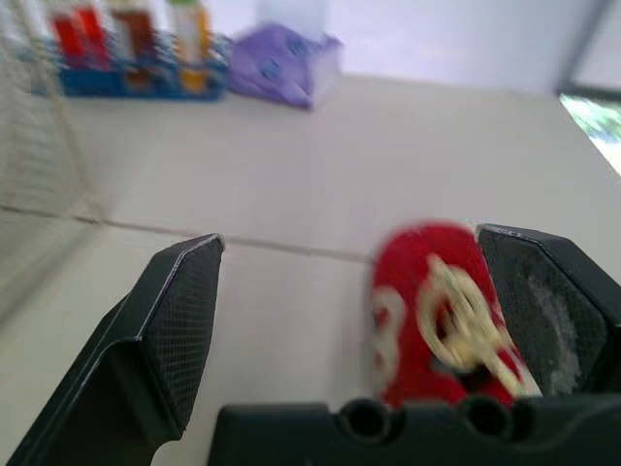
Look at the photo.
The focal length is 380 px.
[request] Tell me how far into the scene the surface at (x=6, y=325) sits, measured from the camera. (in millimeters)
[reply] 205
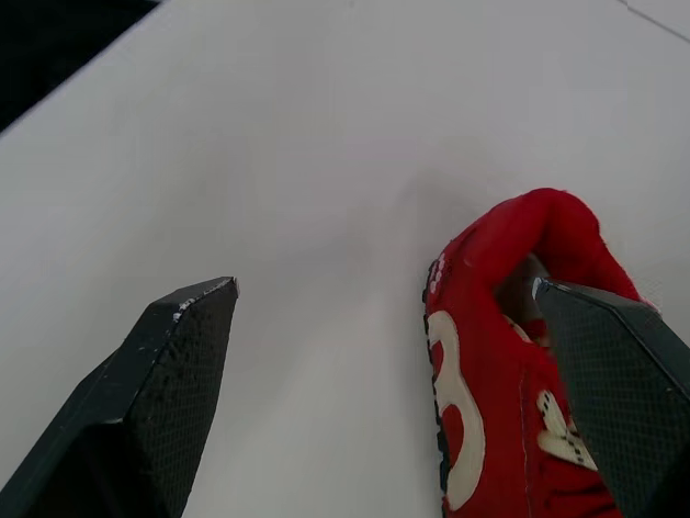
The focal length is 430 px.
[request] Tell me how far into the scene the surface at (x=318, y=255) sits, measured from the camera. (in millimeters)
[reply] 169
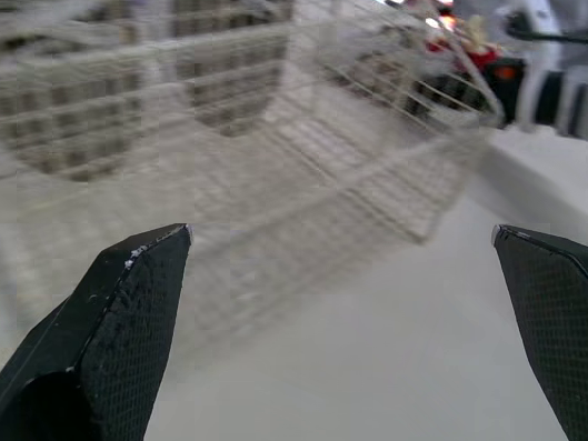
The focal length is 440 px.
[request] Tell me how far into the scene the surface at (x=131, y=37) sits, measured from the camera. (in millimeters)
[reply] 228
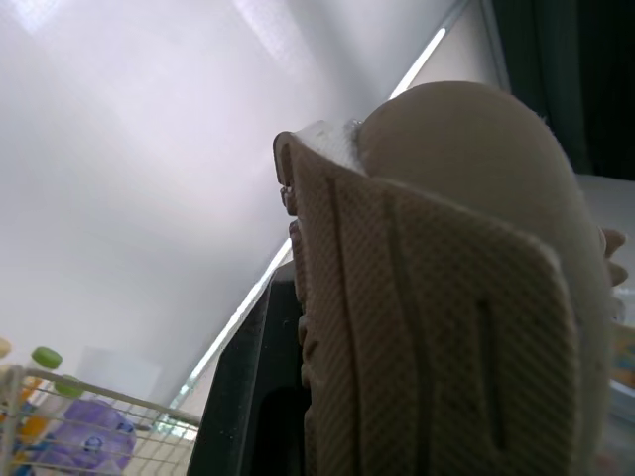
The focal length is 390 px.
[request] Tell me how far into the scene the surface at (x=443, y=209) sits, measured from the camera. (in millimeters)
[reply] 61
